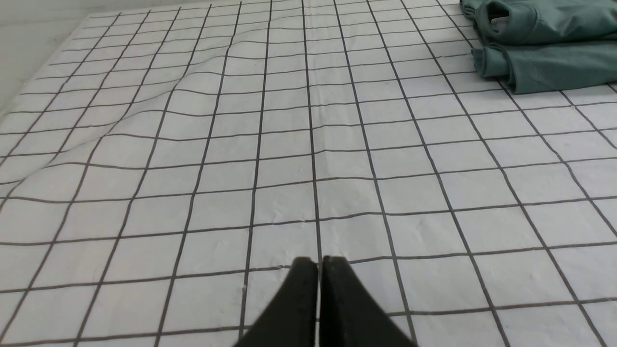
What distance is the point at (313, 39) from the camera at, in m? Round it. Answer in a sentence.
The point at (313, 39) appears at a camera distance of 0.56 m.
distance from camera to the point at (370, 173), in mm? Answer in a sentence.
The camera is separated from the point at (370, 173) by 350 mm.
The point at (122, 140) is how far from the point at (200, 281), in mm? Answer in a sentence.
The point at (200, 281) and the point at (122, 140) sit about 189 mm from each other.
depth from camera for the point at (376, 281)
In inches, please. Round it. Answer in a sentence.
The camera sees the point at (376, 281) at a depth of 11 in.
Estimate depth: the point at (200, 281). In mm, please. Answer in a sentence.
In this image, the depth of the point at (200, 281) is roughly 282 mm.
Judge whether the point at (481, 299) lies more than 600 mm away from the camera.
no
